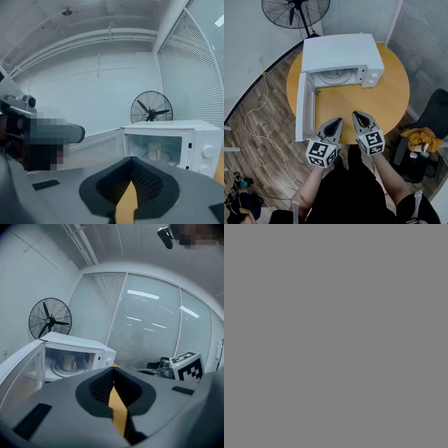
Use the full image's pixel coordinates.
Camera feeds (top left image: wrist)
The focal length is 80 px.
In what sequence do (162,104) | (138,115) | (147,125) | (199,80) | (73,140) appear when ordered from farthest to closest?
(138,115)
(162,104)
(199,80)
(147,125)
(73,140)

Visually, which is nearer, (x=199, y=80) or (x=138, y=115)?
(x=199, y=80)

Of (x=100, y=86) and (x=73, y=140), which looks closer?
(x=73, y=140)

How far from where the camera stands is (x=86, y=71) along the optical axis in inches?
74.70

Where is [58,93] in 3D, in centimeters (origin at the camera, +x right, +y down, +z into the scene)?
(-136.1, -45.9, 198.1)

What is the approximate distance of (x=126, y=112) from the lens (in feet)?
5.49

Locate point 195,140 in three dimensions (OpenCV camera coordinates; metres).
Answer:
(0.269, 0.093, 0.171)

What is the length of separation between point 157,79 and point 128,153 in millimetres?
1691

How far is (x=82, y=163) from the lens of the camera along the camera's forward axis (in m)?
0.27

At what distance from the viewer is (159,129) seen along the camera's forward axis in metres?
0.28

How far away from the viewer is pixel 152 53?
5.227ft

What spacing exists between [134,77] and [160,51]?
2.642 ft

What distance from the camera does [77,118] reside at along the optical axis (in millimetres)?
1867

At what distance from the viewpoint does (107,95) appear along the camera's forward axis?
5.815ft

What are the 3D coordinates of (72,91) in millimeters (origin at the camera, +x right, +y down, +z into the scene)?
(-942, -492, 1922)

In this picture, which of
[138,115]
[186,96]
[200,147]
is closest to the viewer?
[200,147]

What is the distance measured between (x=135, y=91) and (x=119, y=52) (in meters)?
1.09

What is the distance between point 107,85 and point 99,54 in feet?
2.91

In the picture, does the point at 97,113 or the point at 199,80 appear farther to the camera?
the point at 97,113

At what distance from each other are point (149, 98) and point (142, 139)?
88.0 cm

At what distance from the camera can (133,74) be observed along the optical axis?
1.70m

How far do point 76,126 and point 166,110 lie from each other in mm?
1209

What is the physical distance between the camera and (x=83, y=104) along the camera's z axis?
1857mm
